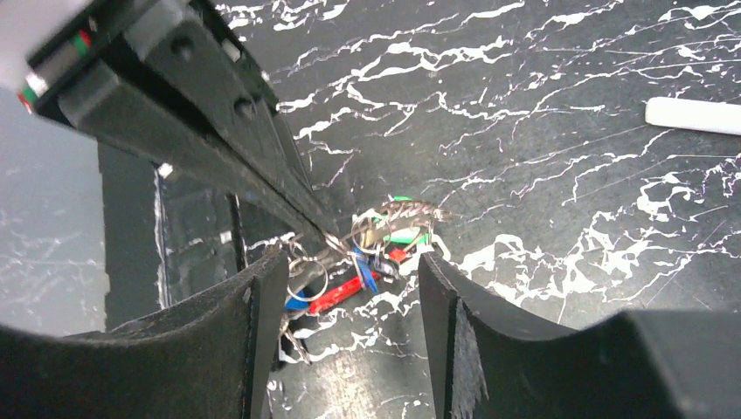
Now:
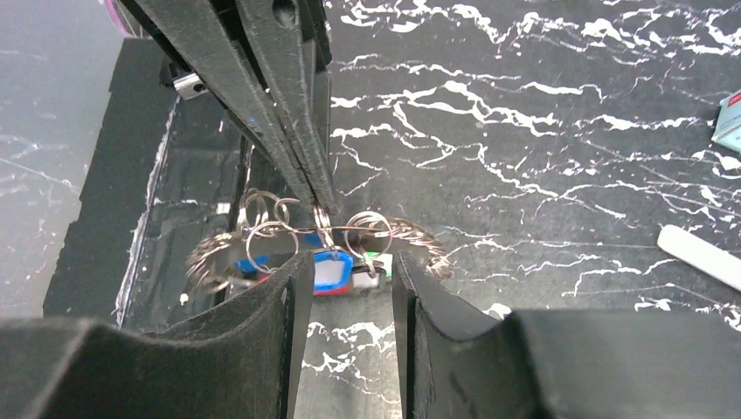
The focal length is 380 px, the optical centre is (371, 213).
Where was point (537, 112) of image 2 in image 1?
[485, 40]
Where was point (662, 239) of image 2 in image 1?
[650, 114]
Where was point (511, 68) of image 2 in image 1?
[447, 8]
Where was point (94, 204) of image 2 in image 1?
[119, 272]
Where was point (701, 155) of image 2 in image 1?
[668, 16]
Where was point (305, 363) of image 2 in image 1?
[337, 348]
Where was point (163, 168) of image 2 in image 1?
[164, 221]
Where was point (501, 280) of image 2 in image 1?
[497, 212]
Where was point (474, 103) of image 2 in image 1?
[420, 56]
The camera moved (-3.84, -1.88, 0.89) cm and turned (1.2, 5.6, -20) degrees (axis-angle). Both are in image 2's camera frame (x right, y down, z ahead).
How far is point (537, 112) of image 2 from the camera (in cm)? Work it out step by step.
Match in image 1: (485, 40)
Lens distortion: small
Corrected for the turn = (485, 40) rotated by (-1.2, -5.6, 20) degrees = (494, 96)
Parallax in x = 494 - 537 = -43 px
Pixels from centre = 494 - 371 = 123 px
Depth = (focal length · move right - pixels from centre · move ahead) / parallax = (380 · (-3.84) - 123 · 0.89) / (-43) = (-1459.2 - 109.47) / (-43) = -1568.67 / (-43) = 36.5 cm
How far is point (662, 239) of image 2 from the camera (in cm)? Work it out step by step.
Match in image 1: (650, 114)
Lens distortion: small
Corrected for the turn = (650, 114) rotated by (-1.2, -5.6, 20) degrees = (611, 217)
Parallax in x = 611 - 662 = -51 px
Pixels from centre = 611 - 371 = 240 px
Depth = (focal length · move right - pixels from centre · move ahead) / parallax = (380 · (-3.84) - 240 · 0.89) / (-51) = (-1459.2 - 213.6) / (-51) = -1672.8 / (-51) = 32.8 cm
